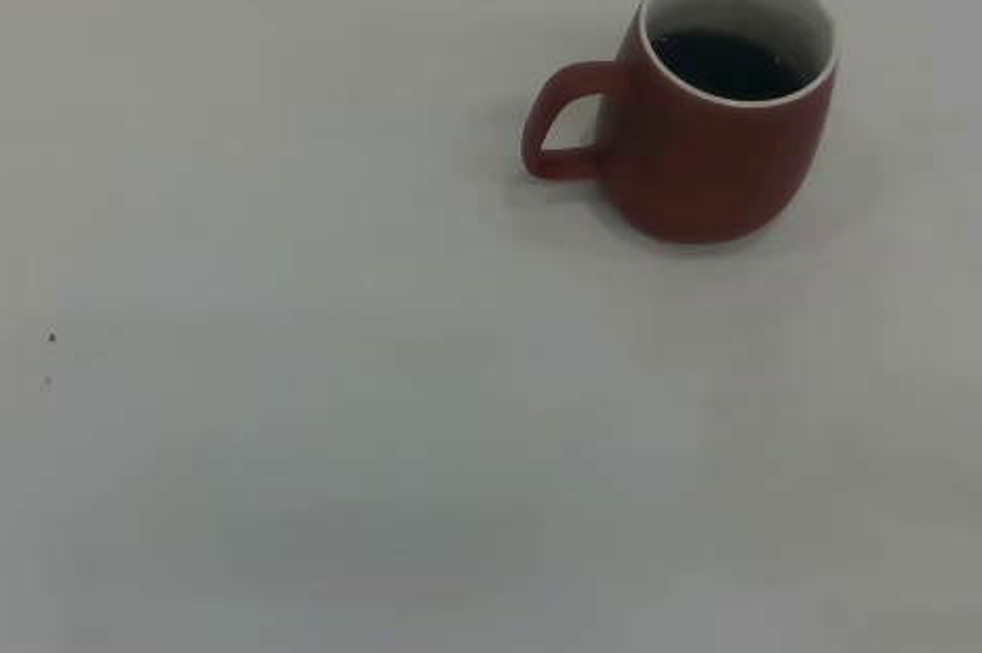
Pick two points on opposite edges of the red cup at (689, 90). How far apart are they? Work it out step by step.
Actual size ~ 9.1 cm
Edge pixels: (618, 53), (813, 156)
Size in the image = sqrt((813 - 618)**2 + (156 - 53)**2) = 221 px
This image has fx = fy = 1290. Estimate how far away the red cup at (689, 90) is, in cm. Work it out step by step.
Depth = focal length * actual size / size in the image = 1290 * 9.1 / 221 = 53.1 cm
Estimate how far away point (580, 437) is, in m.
0.534
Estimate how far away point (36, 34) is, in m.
0.633
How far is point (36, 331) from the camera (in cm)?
55.9
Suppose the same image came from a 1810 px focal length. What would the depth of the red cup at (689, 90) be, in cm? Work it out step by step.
Depth = focal length * actual size / size in the image = 1810 * 9.1 / 221 = 74.5 cm
